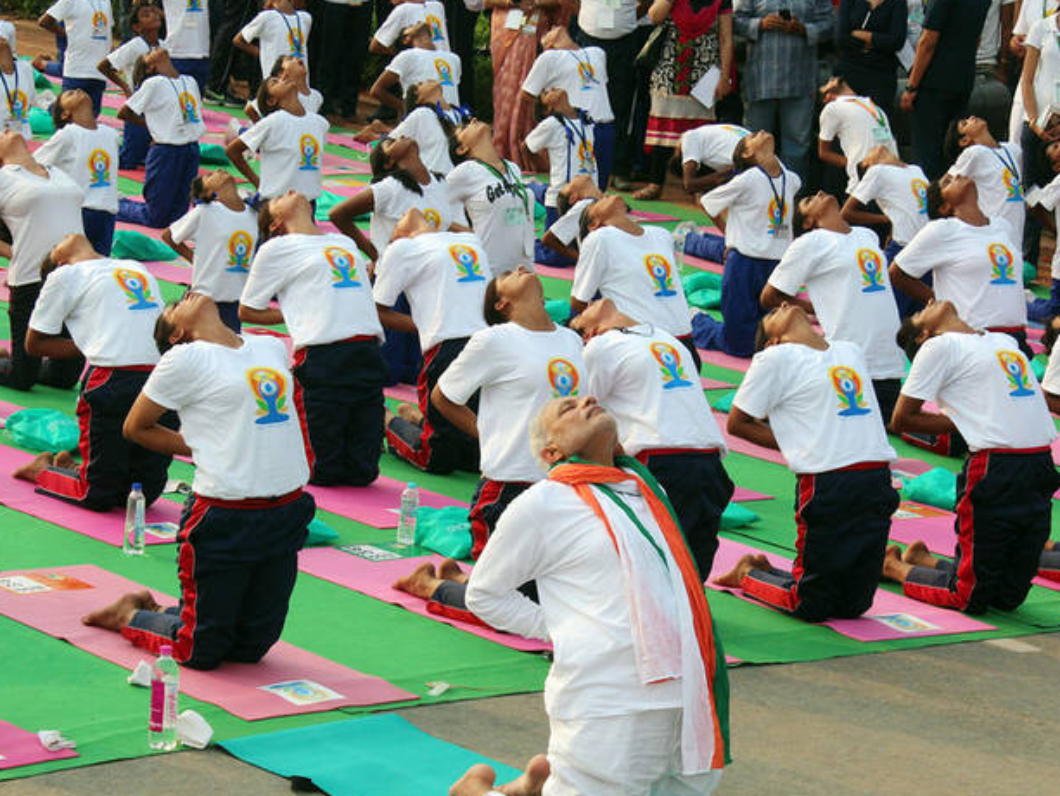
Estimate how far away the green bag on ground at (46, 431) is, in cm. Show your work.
Endpoints: (4, 429), (79, 431)
Real size ≈ 39.8 cm
Size in pixels = √((79 - 4)² + (431 - 429)²) = 75 px
Focal length ≈ 2210 px
Depth = focal length × real size / size in pixels = 2210 × 39.8 / 75 = 1172.8 cm
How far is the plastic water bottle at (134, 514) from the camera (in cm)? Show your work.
Endpoints: (134, 484), (134, 555)
Real size ≈ 32.5 cm
Size in pixels = 555 - 484 = 71 px
Depth = focal length × real size / size in pixels = 2210 × 32.5 / 71 = 1011.6 cm
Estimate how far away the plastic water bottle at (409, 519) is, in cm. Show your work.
Endpoints: (411, 484), (404, 547)
Real size ≈ 30.7 cm
Size in pixels = √((411 - 404)² + (547 - 484)²) = 63 px
Depth = focal length × real size / size in pixels = 2210 × 30.7 / 63 = 1076.9 cm
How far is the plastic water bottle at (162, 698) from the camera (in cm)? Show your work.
Endpoints: (164, 645), (163, 751)
Real size ≈ 36.7 cm
Size in pixels = √((164 - 163)² + (751 - 645)²) = 106 px
Depth = focal length × real size / size in pixels = 2210 × 36.7 / 106 = 765.2 cm
